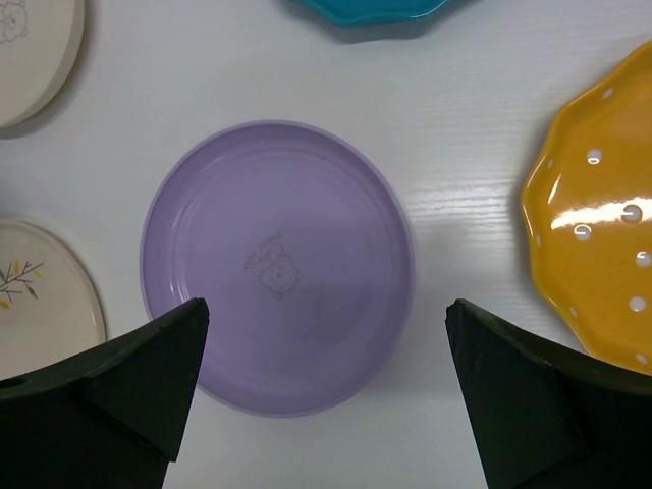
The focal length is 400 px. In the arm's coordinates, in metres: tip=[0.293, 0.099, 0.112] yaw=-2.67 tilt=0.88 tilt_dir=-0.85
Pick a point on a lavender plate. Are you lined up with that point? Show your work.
Lavender plate: pixel (275, 223)
Where the gripper would land if lowered vertically: (382, 279)
Error right in the image ~ -0.075 m
Error up in the image ~ 0.040 m
Image right, in the arm's axes = (cos(yaw), sin(yaw)) = (cos(-2.67), sin(-2.67)) = (-0.891, -0.454)
Image up, in the arm's axes = (-sin(yaw), cos(yaw)) = (0.454, -0.891)
Move = error right * image right + error up * image up = -0.075 * (-0.891, -0.454) + 0.040 * (0.454, -0.891) = (0.085, -0.002) m
Goal = tip + move = (0.293, 0.099) + (0.085, -0.002) = (0.378, 0.097) m
Distance to move = sqrt(0.085**2 + (-0.002)**2) = 0.085 m
Lined up (within 0.02 m)? 0.085 >= 0.02, so no
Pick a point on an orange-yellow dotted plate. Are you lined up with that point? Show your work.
Orange-yellow dotted plate: pixel (587, 193)
Where the gripper would land if lowered vertically: (382, 279)
Error right in the image ~ 0.121 m
Error up in the image ~ 0.052 m
Image right, in the arm's axes = (cos(yaw), sin(yaw)) = (cos(-2.67), sin(-2.67)) = (-0.891, -0.454)
Image up, in the arm's axes = (-sin(yaw), cos(yaw)) = (0.454, -0.891)
Move = error right * image right + error up * image up = 0.121 * (-0.891, -0.454) + 0.052 * (0.454, -0.891) = (-0.084, -0.101) m
Goal = tip + move = (0.293, 0.099) + (-0.084, -0.101) = (0.209, -0.002) m
Distance to move = sqrt((-0.084)**2 + (-0.101)**2) = 0.131 m
Lined up (within 0.02 m)? 0.131 >= 0.02, so no
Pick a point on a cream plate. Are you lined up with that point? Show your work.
Cream plate: pixel (51, 315)
Where the gripper would land if lowered vertically: (382, 279)
Error right in the image ~ -0.293 m
Error up in the image ~ -0.036 m
Image right, in the arm's axes = (cos(yaw), sin(yaw)) = (cos(-2.67), sin(-2.67)) = (-0.891, -0.454)
Image up, in the arm's axes = (-sin(yaw), cos(yaw)) = (0.454, -0.891)
Move = error right * image right + error up * image up = -0.293 * (-0.891, -0.454) + (-0.036) * (0.454, -0.891) = (0.245, 0.165) m
Goal = tip + move = (0.293, 0.099) + (0.245, 0.165) = (0.538, 0.264) m
Distance to move = sqrt(0.245**2 + 0.165**2) = 0.295 m
Lined up (within 0.02 m)? 0.295 >= 0.02, so no
